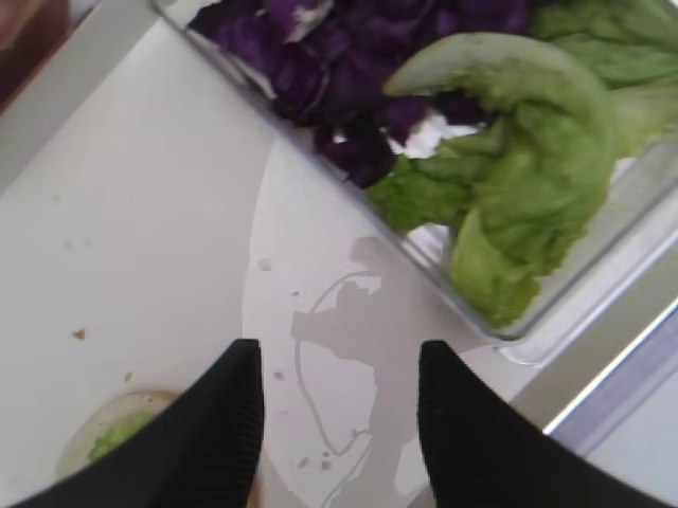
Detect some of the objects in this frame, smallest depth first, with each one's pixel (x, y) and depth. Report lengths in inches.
1. green lettuce leaf: [645, 113], 7.5 in
2. green lettuce leaf: [552, 168], 7.5 in
3. green lettuce leaf: [626, 42], 7.6 in
4. green lettuce leaf: [407, 199], 8.3 in
5. purple cabbage: [327, 65], 8.4 in
6. clear plastic tray: [605, 260], 8.4 in

